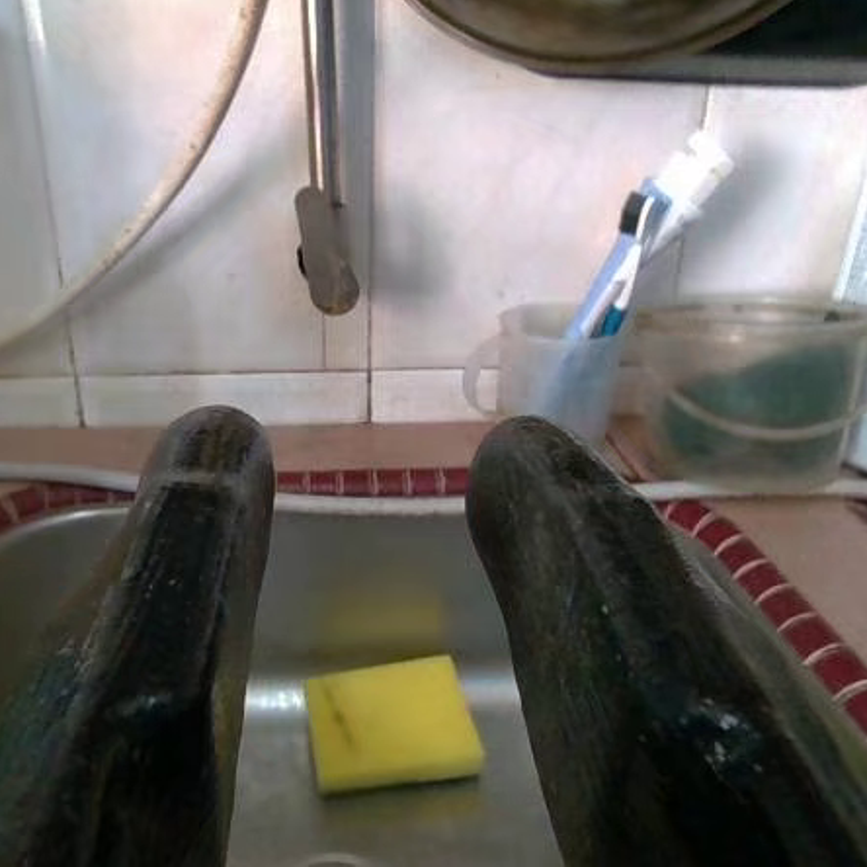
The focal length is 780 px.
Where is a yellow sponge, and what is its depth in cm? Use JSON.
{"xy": [389, 725], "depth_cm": 44.9}
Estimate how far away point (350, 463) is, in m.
0.472
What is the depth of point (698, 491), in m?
0.418
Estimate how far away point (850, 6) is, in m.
0.390
